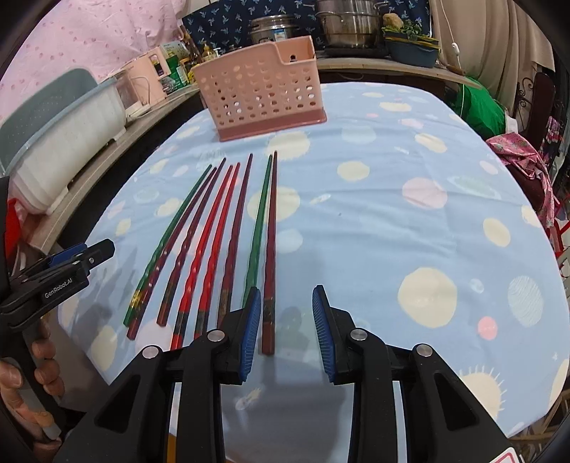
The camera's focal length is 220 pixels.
> How far is the point at (367, 269) to the point at (409, 334), in centimeters? Leave out the unit.
5.8
> In this image, is the point at (198, 232) over 40 centimetres away from the camera? Reply YES or NO.
NO
> Depth of the point at (409, 334) from the viewer, in centimeters? Leave out the unit.
11.7
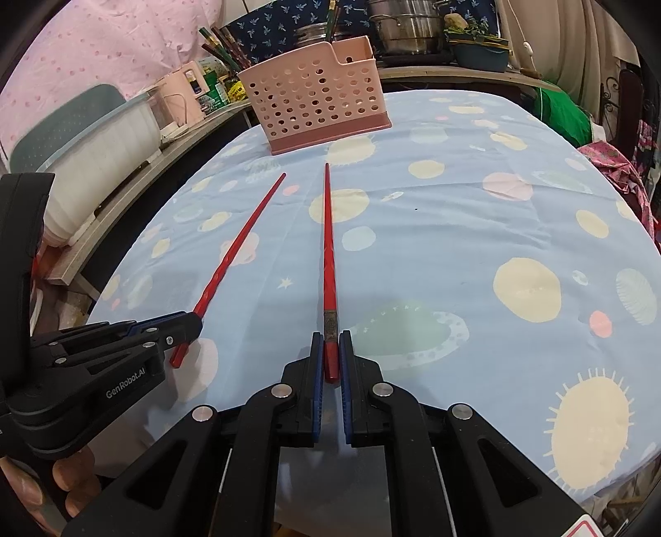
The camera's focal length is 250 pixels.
> How far is the point at (363, 179) to the point at (321, 311), in centimeters? Leave out the unit.
14.6
> In this image, is the point at (363, 179) over 50 centimetres away from the camera? Reply YES or NO.
NO
> Depth of the point at (225, 269) from the viewer, in centimeters? Leave out the unit.
20.2
